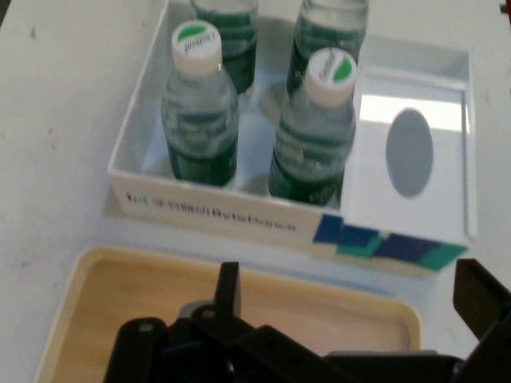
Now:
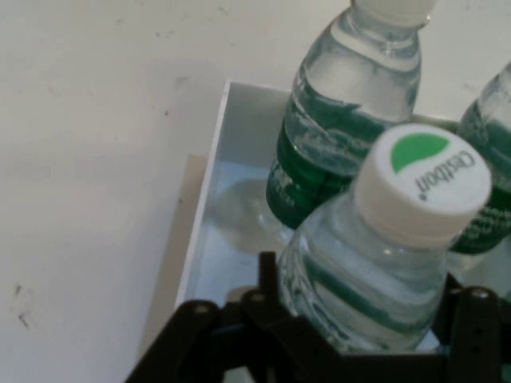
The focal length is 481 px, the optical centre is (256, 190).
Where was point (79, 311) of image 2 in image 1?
[85, 145]
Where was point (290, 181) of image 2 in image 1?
hidden
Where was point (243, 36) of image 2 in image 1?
out of view
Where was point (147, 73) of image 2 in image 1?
out of view
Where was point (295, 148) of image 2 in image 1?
hidden
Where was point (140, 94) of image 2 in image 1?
[127, 13]
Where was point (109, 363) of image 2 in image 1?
[102, 172]
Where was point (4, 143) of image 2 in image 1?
[40, 47]
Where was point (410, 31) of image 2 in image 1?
out of view
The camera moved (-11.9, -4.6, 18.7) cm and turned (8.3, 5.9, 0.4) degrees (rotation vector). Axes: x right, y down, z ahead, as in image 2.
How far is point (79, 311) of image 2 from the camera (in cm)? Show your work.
Same point in image 1: (85, 145)
Lens distortion: small
Corrected for the turn = (85, 145) rotated by (-8.3, -5.9, -0.4) degrees = (27, 216)
Parallax in y = 216 - 311 = -95 px
Pixels from centre = 216 - 190 = 26 px
Depth = (focal length * move down - pixels from centre * move ahead) / parallax = (481 * (-4.6) - 26 * 18.7) / (-95) = (-2212.6 - 486.2) / (-95) = -2698.8 / (-95) = 28.4 cm
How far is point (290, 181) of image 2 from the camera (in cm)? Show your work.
Same point in image 1: hidden, so can't triangulate
Estimated depth ≈ 26.8 cm
